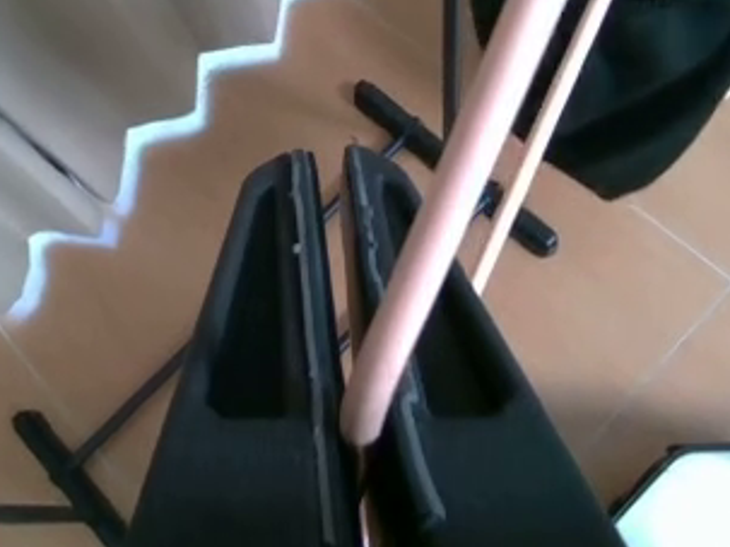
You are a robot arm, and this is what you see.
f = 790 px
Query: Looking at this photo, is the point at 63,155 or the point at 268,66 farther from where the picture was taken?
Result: the point at 268,66
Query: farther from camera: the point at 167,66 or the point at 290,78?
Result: the point at 290,78
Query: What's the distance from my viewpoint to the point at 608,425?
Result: approximately 1.16 m
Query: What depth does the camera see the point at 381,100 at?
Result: approximately 1.31 m
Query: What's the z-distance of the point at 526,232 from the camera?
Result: approximately 1.22 m
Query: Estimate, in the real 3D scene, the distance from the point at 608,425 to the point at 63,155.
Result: approximately 0.87 m
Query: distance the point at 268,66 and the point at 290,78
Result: approximately 0.04 m
